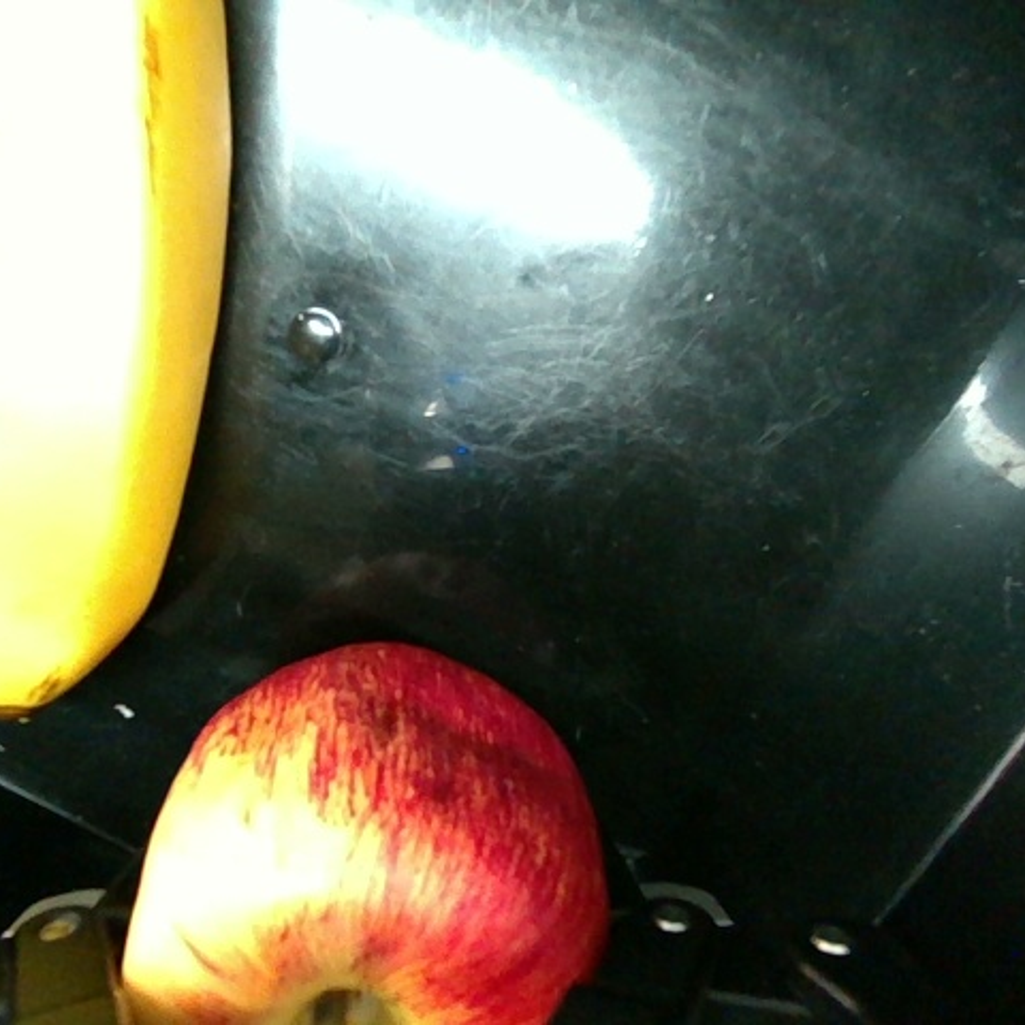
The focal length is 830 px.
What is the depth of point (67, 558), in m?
0.12
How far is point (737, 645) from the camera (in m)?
0.15
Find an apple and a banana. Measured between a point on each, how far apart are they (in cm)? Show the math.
Apple: pixel (376, 848), depth ≈ 9.4 cm
Banana: pixel (82, 122), depth ≈ 10.5 cm
Offset across the image ≈ 9.6 cm
Depth offset = 10.5 - 9.4 = 1.1 cm
Distance = sqrt(offset across the image^2 + depth offset^2) = sqrt(9.6^2 + 1.1^2) = 9.7 cm
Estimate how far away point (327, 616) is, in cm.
15.5
